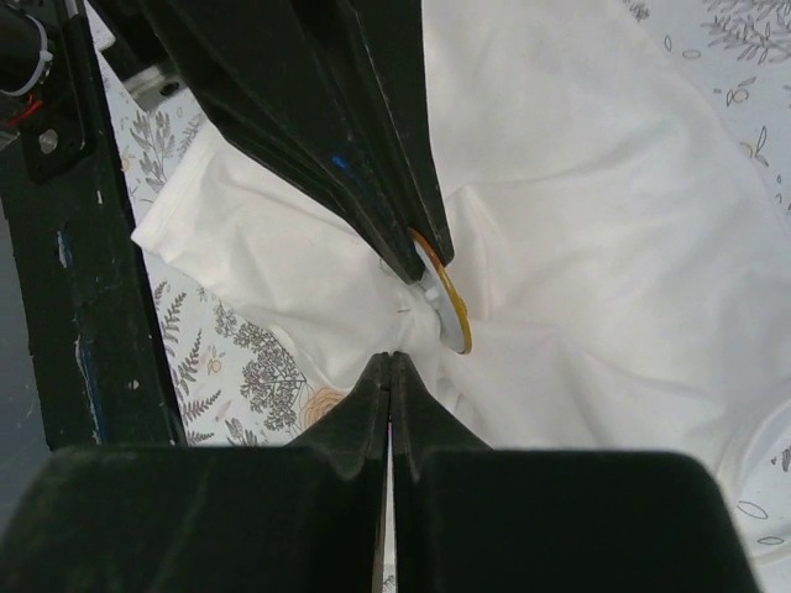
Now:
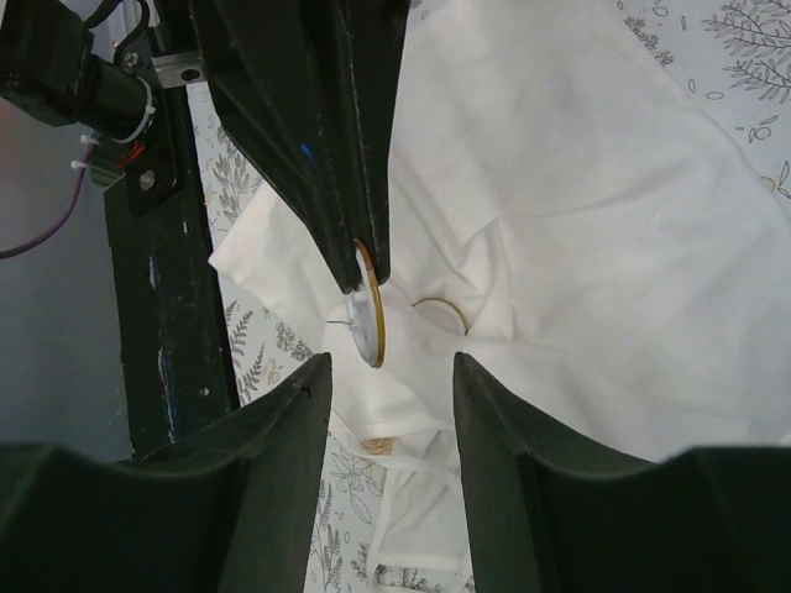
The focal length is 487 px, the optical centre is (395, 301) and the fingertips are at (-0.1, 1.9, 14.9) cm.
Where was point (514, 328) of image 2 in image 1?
[490, 303]
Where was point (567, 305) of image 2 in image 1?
[544, 279]
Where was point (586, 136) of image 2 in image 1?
[558, 96]
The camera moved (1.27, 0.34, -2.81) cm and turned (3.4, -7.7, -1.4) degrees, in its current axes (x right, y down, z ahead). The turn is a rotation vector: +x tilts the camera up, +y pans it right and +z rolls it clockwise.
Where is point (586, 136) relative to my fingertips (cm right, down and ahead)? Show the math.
In image 1: (558, 96)
Lens distortion: small
Without the rotation = (558, 96) rotated by (-3.4, 7.7, 1.4) degrees = (635, 124)
Shift in x = 635 − 586 = 49 px
Pixels from centre = 635 − 395 = 240 px
Depth = (focal length × move right − pixels from centre × move ahead) ÷ shift = (487 × 1.27 − 240 × (-2.81)) ÷ 49 = (618.49 − (-674.4)) ÷ 49 = 1292.89 ÷ 49 = 26.4 cm
Right of the camera = (x − centre x) × depth ÷ focal length = (586 − 395) × 26.4 ÷ 487 = 10.4 cm
Down from the camera = (y − centre y) × depth ÷ focal length = (136 − 301) × 26.4 ÷ 487 = -8.9 cm
Offset = (right, down, depth) − fingertips = (10.4, -8.9, 26.4) − (-0.1, 1.9, 14.9) = (10.5, -10.8, 11.5) cm
Would closing now pinch that exact spot? no
